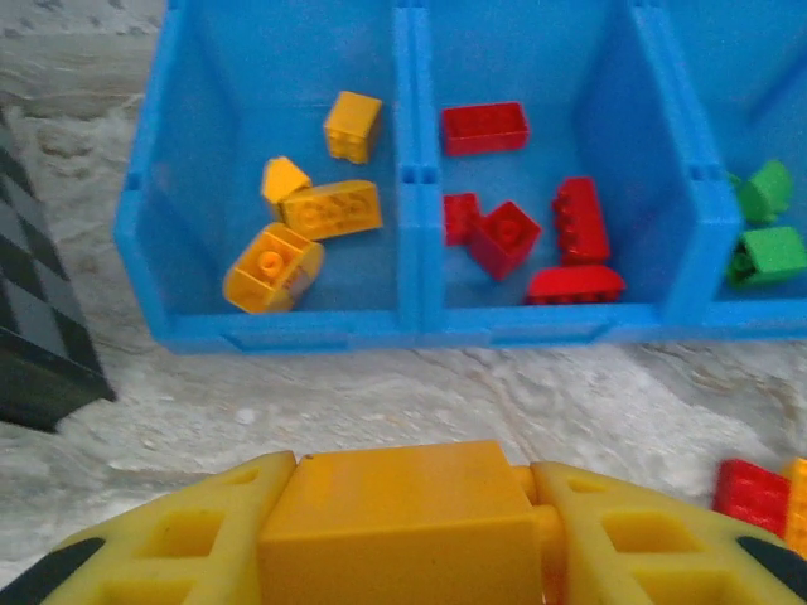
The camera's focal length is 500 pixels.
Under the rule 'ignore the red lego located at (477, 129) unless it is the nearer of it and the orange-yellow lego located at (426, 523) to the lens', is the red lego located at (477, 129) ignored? yes
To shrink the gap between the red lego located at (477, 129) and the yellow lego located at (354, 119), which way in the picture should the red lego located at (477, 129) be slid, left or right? left
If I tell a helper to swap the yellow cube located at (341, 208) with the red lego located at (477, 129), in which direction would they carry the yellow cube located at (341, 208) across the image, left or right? right
